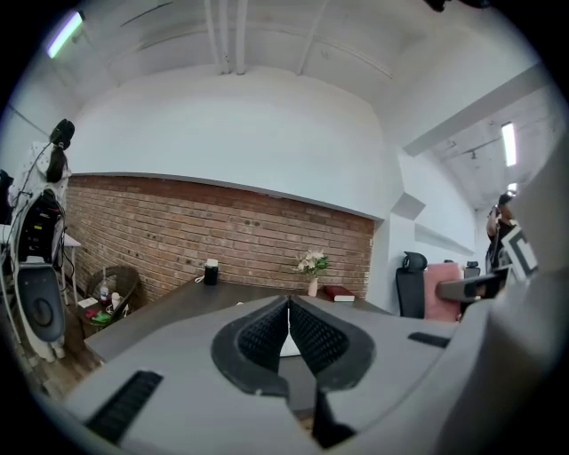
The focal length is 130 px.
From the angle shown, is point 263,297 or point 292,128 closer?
point 263,297

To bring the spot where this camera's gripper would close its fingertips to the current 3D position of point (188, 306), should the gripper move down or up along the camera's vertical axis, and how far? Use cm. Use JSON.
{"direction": "down", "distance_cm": 27.7}

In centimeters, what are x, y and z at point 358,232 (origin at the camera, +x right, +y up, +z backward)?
(65.6, -3.4, -113.0)

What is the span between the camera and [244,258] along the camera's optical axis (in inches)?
36.19

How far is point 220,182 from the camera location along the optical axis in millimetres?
829

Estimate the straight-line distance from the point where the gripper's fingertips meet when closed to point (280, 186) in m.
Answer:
0.84

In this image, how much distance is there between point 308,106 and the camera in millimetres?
1016

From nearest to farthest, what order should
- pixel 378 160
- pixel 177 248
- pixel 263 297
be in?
pixel 263 297 → pixel 177 248 → pixel 378 160

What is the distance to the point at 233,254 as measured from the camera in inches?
35.62

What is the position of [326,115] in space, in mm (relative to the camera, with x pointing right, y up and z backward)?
(389, 1096, -1041)

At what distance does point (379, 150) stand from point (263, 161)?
122.6cm

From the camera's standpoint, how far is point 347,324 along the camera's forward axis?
60 mm

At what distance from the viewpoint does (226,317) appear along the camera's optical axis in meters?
0.07

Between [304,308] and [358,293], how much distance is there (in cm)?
130.3

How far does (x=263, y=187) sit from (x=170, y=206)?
75.3 centimetres

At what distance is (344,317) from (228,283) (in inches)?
37.78

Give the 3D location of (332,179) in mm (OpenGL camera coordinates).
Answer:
(350, 383, -964)

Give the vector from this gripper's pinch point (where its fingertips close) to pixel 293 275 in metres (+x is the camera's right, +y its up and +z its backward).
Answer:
(0.047, -0.304, -0.865)

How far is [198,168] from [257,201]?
18.91 inches

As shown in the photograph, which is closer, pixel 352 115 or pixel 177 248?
pixel 177 248

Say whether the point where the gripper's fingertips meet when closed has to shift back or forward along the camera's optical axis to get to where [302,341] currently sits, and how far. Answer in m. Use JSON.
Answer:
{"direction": "back", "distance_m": 0.029}

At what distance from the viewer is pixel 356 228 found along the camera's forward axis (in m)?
1.13

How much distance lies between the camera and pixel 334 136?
3.358ft

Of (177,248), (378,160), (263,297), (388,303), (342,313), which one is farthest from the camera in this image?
(378,160)

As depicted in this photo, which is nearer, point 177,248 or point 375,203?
point 177,248

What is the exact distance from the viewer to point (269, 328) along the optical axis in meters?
0.08

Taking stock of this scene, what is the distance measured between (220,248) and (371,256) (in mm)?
1301
